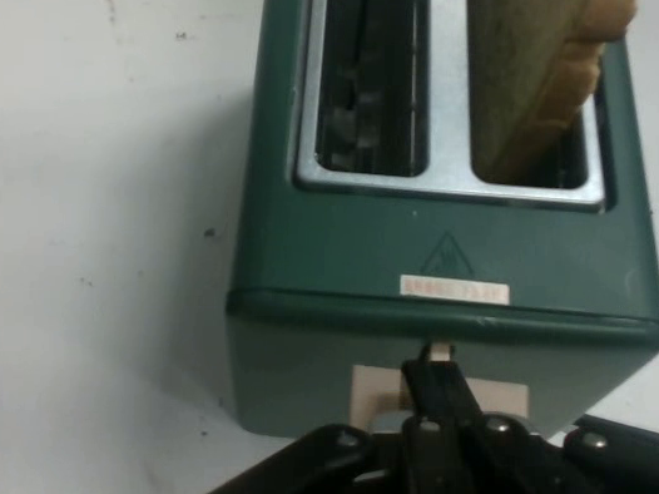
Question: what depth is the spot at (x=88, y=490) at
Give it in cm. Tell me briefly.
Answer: Approximately 33.3cm.

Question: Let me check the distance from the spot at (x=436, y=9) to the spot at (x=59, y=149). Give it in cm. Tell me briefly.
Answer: The distance is about 23.6cm.

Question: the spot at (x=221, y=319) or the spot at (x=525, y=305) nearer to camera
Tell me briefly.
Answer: Looks like the spot at (x=525, y=305).

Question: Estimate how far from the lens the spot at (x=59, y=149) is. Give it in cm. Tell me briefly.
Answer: Looks like 41.1cm.

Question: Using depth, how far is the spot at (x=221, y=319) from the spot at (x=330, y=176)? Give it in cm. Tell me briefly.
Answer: Estimated: 16.3cm.

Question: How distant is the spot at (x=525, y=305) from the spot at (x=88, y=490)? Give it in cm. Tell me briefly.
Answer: Around 21.9cm, point to point.

